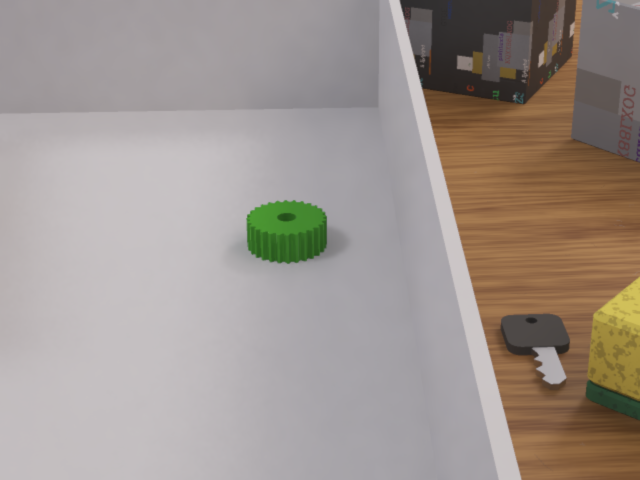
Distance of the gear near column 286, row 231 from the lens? About 457 mm
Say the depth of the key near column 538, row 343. About 407 mm
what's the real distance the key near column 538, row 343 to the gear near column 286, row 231 About 104 mm
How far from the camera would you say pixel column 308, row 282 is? About 446 mm
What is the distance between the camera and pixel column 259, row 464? About 352 mm
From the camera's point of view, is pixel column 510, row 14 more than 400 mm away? Yes
